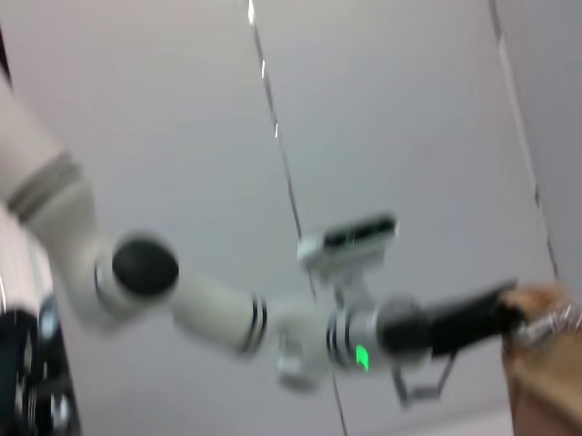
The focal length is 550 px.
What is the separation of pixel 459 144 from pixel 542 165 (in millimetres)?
138

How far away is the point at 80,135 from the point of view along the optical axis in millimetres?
877

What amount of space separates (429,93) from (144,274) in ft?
2.13

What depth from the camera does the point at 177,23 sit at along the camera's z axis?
2.967 ft

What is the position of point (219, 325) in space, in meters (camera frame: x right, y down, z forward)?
(-0.072, 0.099, 0.510)

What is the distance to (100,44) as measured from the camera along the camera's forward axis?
89.0 centimetres

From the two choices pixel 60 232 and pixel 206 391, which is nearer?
pixel 60 232

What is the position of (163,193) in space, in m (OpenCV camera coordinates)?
(-0.214, -0.041, 0.883)

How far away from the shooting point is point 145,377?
0.87 m

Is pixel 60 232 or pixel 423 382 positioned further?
pixel 423 382

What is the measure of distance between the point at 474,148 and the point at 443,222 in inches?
5.49

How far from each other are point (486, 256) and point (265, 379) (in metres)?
0.42

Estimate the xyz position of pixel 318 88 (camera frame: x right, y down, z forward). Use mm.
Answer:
(36, -219, 921)

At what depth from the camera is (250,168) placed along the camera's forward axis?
35.44 inches

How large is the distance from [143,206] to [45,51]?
290 millimetres

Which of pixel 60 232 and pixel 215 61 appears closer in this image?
pixel 60 232

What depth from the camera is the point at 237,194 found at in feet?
2.94

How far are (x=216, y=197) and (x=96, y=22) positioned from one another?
34.0cm

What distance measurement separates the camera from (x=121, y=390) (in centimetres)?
86.5

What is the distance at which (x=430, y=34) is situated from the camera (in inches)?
37.29

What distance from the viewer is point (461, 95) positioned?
94.6 centimetres
